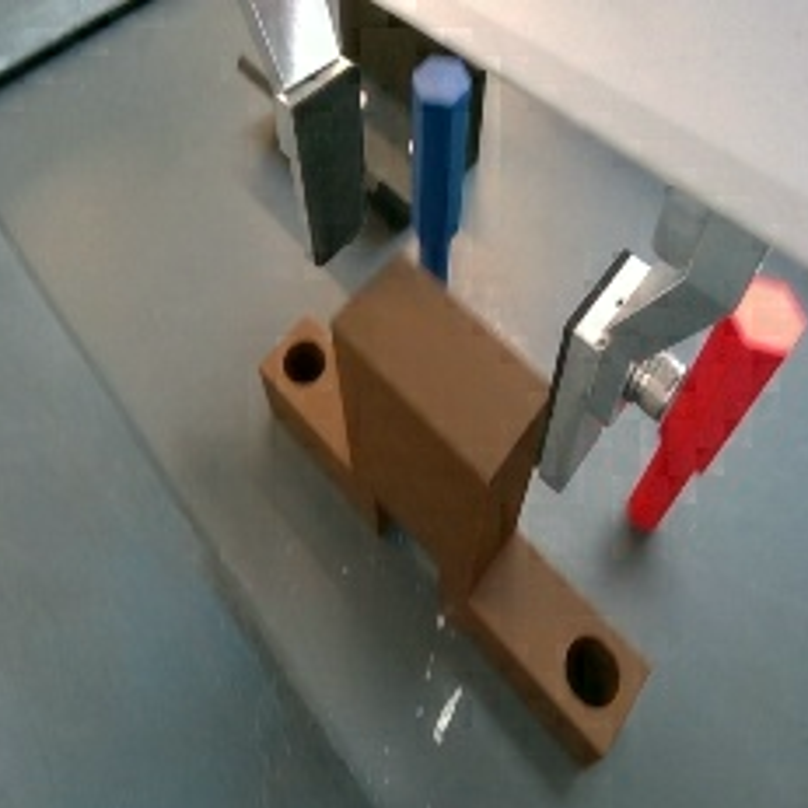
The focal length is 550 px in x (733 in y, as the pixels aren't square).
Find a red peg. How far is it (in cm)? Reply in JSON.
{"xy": [746, 348], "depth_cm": 15.9}
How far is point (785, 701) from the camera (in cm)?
21.4
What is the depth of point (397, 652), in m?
0.223
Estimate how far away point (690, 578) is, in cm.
23.4
